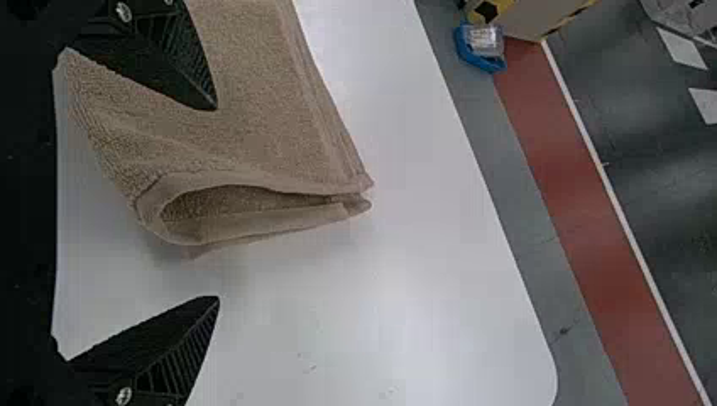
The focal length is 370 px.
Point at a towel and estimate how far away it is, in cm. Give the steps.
Location: (237, 197)
Opposite edges: (109, 175), (323, 86)
Span in pixels = sqrt((323 - 109)^2 + (175 - 86)^2) = 232 px
True span: about 18.4 cm
Depth = focal length * true span / span in pixels = 370 * 18.4 / 232 = 29.3 cm
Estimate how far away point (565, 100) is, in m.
2.616
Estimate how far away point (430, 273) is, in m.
0.349
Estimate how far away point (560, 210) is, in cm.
208.4
